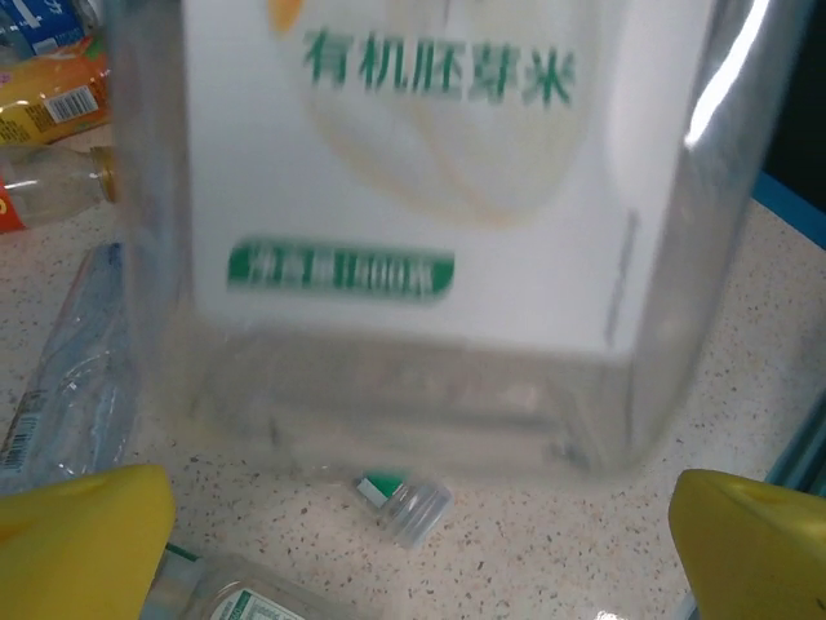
end effector approach distance the green label at (383,482)	13.5 cm.
L/R offset from the fingertips to the green label at (383,482)	Left by 2.0 cm.
